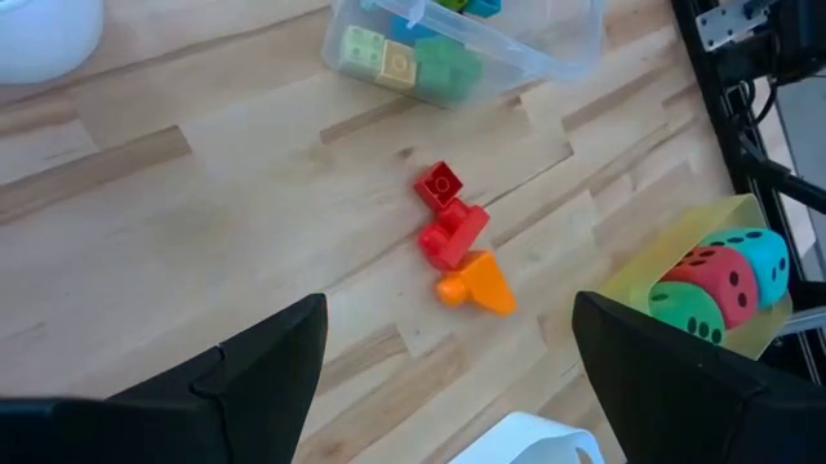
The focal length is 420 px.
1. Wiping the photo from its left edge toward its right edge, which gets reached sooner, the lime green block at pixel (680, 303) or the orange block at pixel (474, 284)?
The orange block.
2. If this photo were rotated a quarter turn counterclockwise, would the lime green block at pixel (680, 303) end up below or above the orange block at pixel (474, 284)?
Above.
